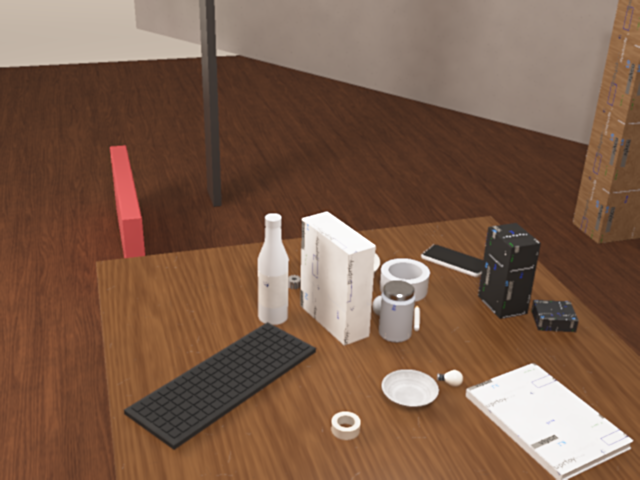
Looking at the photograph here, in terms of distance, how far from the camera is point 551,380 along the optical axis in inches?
56.88

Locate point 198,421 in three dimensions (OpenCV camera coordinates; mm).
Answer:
(-205, 306, 1323)

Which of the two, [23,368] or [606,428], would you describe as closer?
[606,428]

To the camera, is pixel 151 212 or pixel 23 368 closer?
pixel 23 368

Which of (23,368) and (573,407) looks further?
(23,368)

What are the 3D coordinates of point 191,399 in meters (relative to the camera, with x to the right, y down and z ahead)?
(-0.224, 0.278, 1.370)

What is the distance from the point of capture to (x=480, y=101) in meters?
4.741

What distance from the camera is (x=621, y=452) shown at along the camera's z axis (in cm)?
130.8

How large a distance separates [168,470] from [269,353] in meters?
0.323

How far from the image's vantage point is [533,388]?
142.3 centimetres

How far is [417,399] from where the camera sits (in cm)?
140.7

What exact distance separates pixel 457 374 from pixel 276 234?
0.432 metres

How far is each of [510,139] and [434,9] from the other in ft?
3.066

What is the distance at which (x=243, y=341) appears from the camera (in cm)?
152.7

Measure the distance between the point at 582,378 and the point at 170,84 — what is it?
4170 millimetres

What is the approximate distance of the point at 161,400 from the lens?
136.5 cm

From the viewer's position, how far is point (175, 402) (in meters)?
1.362
